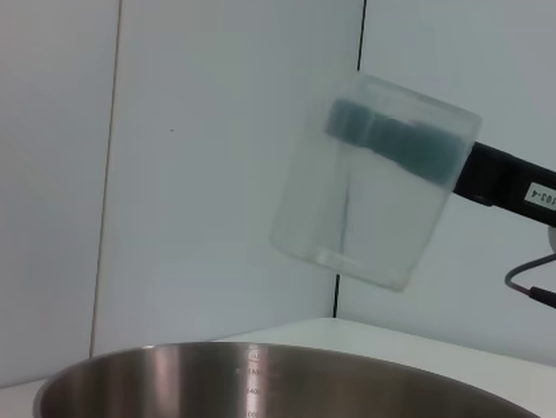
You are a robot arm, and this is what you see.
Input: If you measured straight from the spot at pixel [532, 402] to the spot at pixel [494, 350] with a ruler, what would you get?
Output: 18.1 cm
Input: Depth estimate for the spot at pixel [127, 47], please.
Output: 67.2 cm
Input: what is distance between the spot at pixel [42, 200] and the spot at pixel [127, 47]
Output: 15.0 cm
